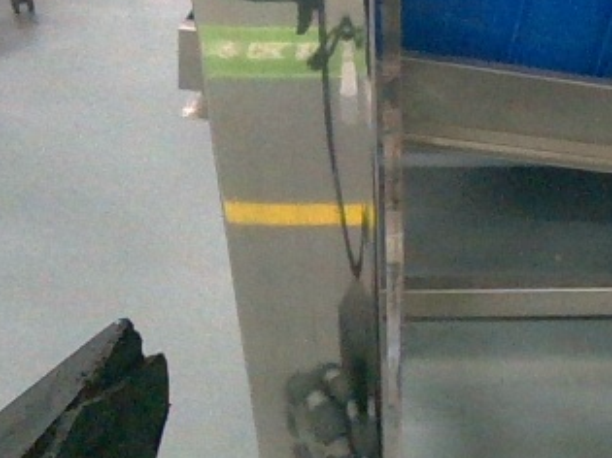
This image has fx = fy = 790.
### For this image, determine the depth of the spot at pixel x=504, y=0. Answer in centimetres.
79.6cm

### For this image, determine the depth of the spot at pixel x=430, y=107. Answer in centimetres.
83.0cm

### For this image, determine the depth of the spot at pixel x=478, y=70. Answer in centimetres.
79.5cm

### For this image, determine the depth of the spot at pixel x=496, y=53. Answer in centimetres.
83.3cm

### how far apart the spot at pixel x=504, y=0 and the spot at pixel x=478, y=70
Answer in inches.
3.2in

